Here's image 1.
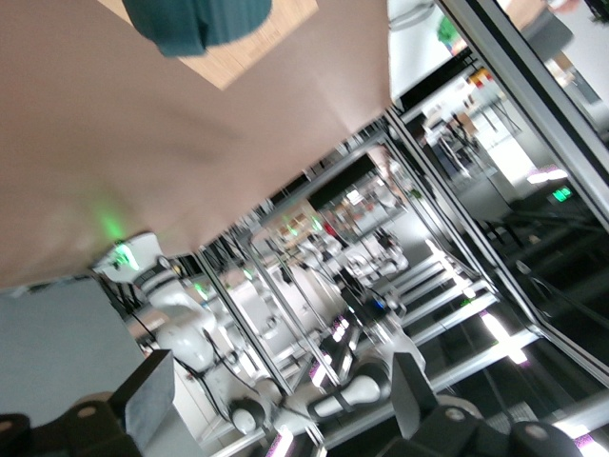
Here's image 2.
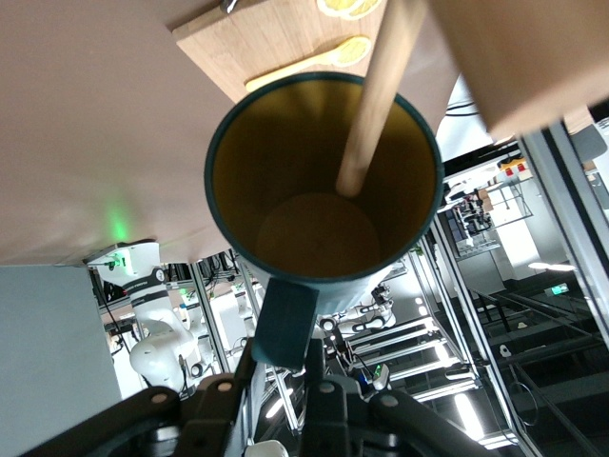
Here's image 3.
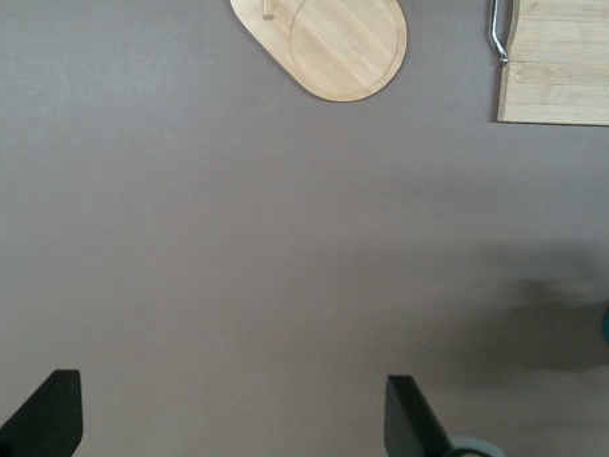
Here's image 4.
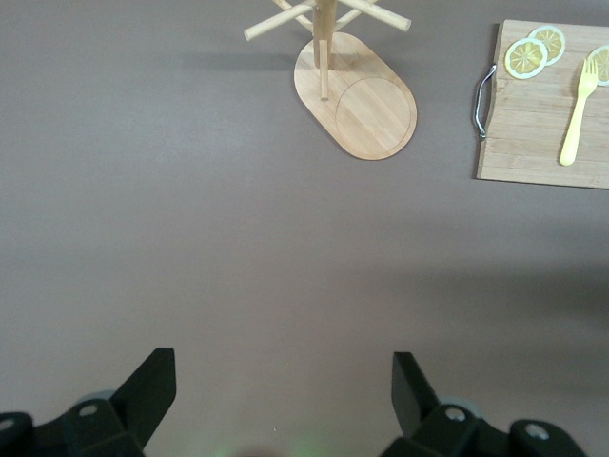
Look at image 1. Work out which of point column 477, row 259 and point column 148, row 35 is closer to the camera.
Point column 148, row 35 is nearer the lens.

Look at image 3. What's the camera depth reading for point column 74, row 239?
Approximately 604 mm.

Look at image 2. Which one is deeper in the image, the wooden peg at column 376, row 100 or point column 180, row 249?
Looks like point column 180, row 249.

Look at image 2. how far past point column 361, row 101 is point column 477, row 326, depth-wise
1395 mm behind.

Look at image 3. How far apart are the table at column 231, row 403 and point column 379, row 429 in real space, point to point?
Roughly 192 mm.

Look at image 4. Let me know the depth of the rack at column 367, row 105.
It's about 585 mm away.

